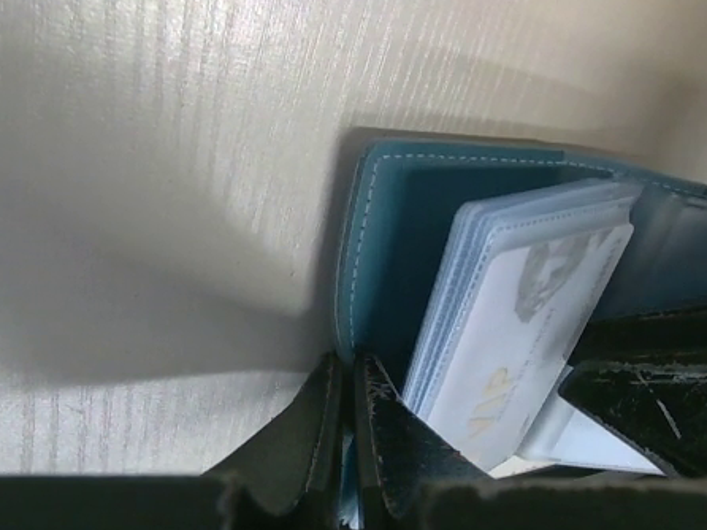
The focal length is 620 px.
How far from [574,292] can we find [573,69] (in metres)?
0.054

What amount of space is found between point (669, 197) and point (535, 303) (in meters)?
0.048

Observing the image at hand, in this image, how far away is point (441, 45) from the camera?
0.125 m

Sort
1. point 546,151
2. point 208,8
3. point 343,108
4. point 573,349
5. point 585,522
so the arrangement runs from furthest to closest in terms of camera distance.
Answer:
1. point 573,349
2. point 546,151
3. point 343,108
4. point 208,8
5. point 585,522

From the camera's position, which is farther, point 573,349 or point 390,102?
point 573,349

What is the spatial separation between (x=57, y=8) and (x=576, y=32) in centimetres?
10.8

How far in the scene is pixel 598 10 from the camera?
143 mm

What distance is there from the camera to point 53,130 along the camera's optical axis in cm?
9.5

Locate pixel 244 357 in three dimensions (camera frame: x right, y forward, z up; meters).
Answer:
(-0.024, 0.135, -0.020)

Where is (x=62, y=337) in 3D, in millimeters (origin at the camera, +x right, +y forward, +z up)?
(-52, 110, -13)

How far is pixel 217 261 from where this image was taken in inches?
4.74

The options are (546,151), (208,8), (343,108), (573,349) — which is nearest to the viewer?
(208,8)

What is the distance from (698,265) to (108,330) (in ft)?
0.481

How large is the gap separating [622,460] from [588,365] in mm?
59

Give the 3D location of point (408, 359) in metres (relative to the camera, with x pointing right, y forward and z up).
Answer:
(0.013, 0.153, -0.023)

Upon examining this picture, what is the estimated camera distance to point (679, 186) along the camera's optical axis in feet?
0.533

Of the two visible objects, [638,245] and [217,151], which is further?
[638,245]

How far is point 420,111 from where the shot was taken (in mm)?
130

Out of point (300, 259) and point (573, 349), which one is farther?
point (573, 349)

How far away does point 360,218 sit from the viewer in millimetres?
128

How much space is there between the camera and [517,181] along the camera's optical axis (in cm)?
14.5

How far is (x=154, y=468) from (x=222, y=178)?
6.8cm

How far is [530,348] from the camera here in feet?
0.517
